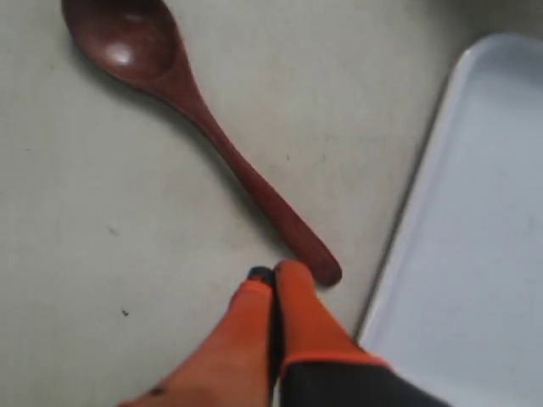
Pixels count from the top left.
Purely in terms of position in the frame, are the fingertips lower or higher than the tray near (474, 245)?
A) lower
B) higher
A)
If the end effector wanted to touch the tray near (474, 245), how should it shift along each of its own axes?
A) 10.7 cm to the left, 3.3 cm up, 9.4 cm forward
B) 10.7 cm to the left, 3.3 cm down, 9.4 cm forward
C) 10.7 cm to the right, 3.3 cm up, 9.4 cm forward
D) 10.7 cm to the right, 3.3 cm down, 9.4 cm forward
D)
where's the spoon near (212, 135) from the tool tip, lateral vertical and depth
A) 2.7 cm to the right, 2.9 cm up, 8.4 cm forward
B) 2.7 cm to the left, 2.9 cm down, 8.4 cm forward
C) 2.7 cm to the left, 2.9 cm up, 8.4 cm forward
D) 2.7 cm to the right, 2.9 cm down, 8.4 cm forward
C)
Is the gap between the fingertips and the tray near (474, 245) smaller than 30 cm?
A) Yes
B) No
A)
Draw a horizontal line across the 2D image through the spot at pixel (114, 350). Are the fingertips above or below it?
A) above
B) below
A)
